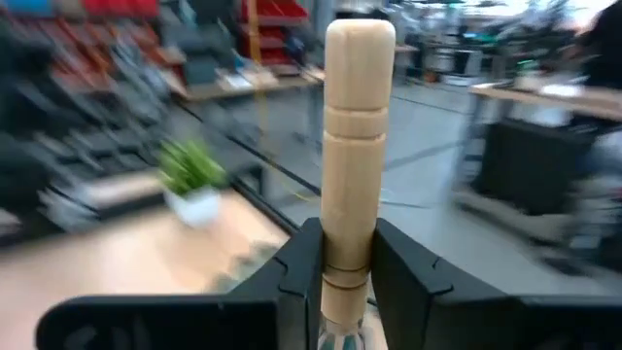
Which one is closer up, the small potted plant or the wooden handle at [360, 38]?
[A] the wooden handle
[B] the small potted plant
[A] the wooden handle
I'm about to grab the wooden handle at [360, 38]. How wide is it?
15 mm.
